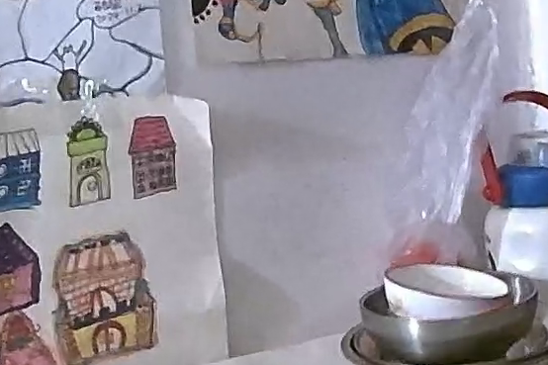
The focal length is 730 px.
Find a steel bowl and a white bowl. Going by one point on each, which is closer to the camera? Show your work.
Steel bowl: at (480, 337), depth ≈ 47.0 cm
White bowl: at (430, 292), depth ≈ 52.1 cm
Depths: 47.0 < 52.1
Closer: steel bowl
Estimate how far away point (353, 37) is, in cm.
62.6
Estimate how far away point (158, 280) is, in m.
0.58
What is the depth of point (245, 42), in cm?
58.5
